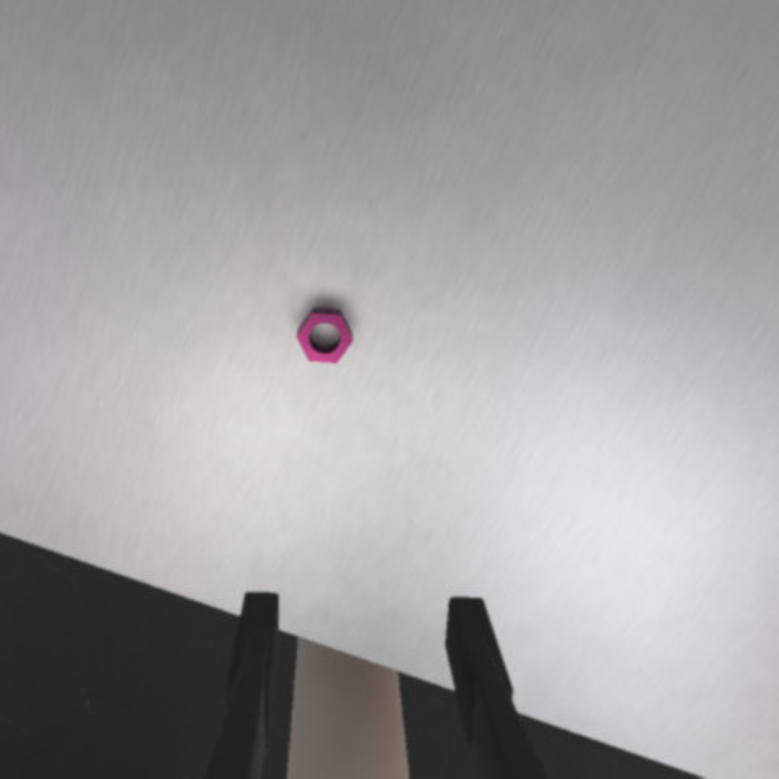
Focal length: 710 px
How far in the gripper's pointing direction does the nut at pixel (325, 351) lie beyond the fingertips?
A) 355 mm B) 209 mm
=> B
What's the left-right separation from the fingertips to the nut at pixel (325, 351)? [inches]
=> left 0.5 in
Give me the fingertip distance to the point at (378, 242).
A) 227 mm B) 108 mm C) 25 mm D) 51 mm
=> A
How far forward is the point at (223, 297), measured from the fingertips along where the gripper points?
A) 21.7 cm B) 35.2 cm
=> A
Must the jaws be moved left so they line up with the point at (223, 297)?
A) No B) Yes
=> B
